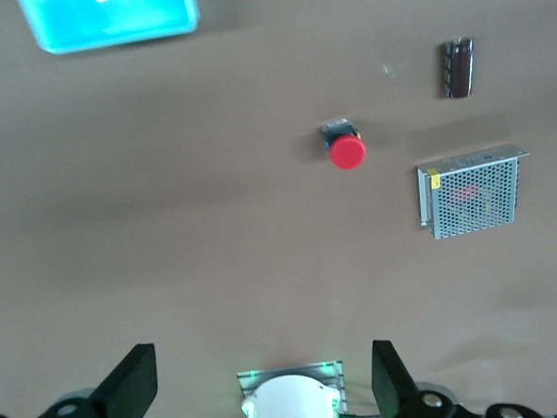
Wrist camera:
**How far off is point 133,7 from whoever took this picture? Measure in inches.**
~15.5 in.

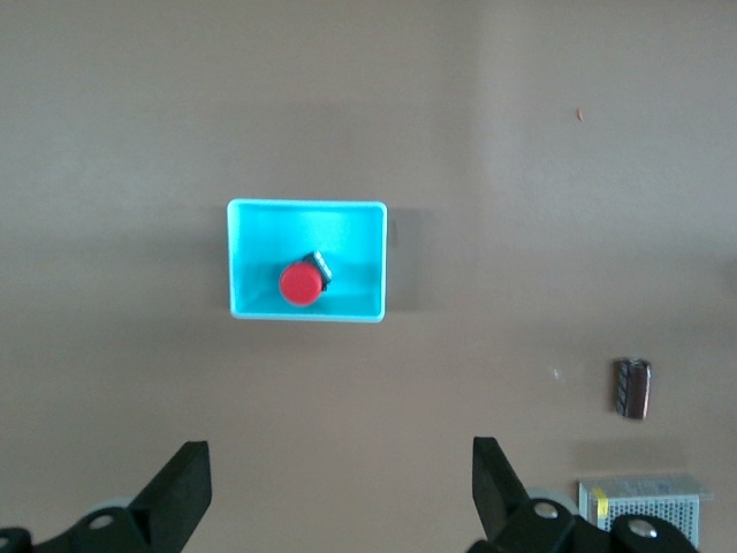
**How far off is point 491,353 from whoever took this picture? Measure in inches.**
~19.4 in.

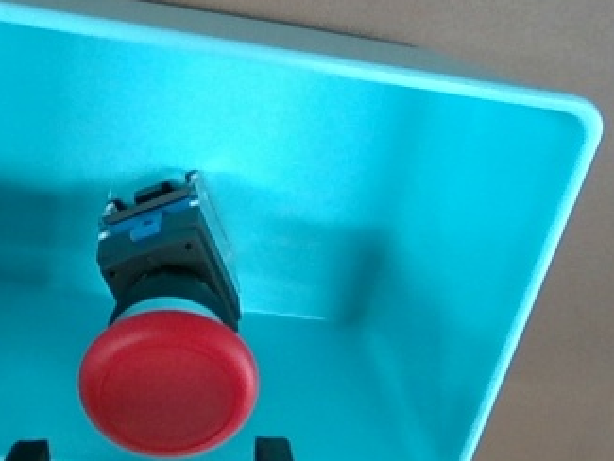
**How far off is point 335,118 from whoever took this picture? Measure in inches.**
~8.6 in.

